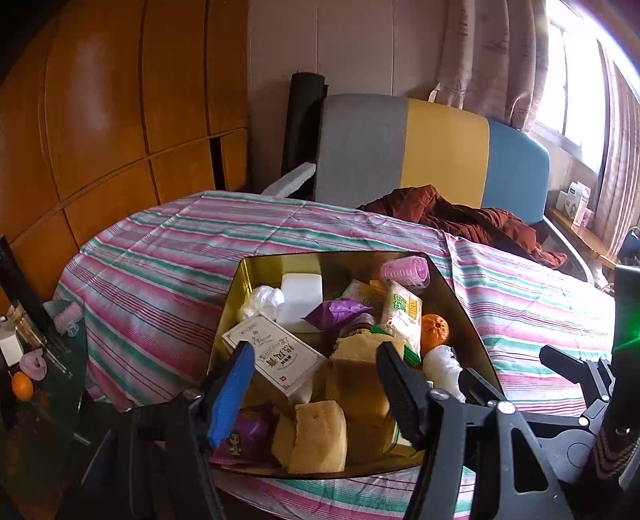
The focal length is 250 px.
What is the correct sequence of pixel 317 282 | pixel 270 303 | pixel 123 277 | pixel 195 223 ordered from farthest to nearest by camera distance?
pixel 195 223 > pixel 123 277 > pixel 317 282 > pixel 270 303

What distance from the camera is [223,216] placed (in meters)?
0.57

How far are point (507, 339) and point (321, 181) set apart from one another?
0.98 metres

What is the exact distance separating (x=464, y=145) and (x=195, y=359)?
1.13 meters

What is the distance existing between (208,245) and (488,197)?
42.01 inches

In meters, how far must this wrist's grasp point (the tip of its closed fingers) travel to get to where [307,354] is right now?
0.09

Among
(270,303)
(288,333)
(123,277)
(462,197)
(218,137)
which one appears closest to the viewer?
(288,333)

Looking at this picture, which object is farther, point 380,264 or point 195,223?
point 195,223

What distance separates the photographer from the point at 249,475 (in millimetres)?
130

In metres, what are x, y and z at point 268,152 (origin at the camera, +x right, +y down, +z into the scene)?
(-0.275, -0.757, 1.305)

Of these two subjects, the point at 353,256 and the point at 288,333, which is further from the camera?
the point at 353,256

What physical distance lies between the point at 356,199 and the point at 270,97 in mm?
802

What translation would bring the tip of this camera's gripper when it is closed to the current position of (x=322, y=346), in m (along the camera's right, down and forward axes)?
(0.010, 0.043, 0.148)

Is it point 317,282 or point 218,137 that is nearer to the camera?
point 317,282

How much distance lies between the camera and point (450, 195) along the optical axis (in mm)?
883

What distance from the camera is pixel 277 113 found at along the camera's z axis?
3.780 feet

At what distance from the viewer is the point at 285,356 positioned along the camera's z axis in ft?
0.69

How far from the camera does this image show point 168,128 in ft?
2.29

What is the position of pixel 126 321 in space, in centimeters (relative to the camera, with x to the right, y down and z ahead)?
(-29.3, 6.4, 29.8)

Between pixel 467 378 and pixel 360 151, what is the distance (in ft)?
3.32

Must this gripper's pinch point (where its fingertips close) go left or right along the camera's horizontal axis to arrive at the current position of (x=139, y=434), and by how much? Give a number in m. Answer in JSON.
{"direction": "left", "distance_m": 0.060}

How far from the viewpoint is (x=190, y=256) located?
43.4cm

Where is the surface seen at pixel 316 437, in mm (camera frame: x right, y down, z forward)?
(1, 105, 139)

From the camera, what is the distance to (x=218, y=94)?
0.88 m

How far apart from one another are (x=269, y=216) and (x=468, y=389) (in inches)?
20.59

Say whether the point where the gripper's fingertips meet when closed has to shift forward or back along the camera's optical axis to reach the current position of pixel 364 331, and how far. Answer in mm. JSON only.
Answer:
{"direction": "forward", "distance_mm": 101}

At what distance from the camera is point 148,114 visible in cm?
57.6
